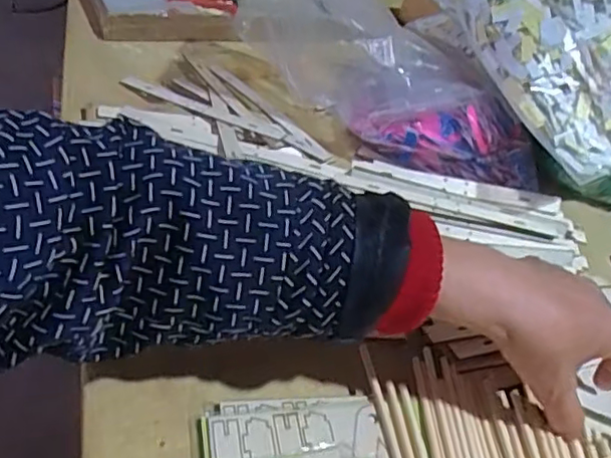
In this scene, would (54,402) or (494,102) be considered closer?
(494,102)

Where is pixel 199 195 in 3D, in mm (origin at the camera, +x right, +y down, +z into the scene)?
(-53, -18, 303)

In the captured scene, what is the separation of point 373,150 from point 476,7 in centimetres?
17.7

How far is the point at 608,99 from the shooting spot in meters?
0.547

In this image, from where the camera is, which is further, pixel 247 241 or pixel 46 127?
pixel 247 241

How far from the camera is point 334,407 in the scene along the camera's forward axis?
1.310 feet

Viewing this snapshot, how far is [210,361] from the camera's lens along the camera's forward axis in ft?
1.332

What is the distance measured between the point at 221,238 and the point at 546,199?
1.255 ft

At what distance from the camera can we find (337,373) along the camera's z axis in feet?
1.391

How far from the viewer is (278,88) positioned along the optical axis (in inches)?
27.20

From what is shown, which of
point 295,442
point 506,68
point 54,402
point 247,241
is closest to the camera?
point 247,241

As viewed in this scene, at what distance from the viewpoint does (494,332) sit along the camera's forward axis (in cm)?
34.6

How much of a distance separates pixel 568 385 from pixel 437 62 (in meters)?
0.370

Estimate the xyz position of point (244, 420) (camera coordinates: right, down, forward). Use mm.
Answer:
(-37, 111, 379)

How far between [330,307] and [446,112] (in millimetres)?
318

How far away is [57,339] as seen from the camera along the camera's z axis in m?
0.287

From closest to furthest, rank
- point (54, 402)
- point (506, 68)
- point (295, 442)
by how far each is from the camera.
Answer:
point (295, 442), point (506, 68), point (54, 402)

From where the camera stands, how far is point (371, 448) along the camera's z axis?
15.06 inches

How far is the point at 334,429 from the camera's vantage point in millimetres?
385

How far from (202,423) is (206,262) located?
0.125 metres

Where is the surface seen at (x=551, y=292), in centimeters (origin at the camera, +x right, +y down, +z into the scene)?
(13.8, 3.4, 35.9)

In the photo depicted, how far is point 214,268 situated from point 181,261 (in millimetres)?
17

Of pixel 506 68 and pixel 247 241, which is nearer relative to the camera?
pixel 247 241
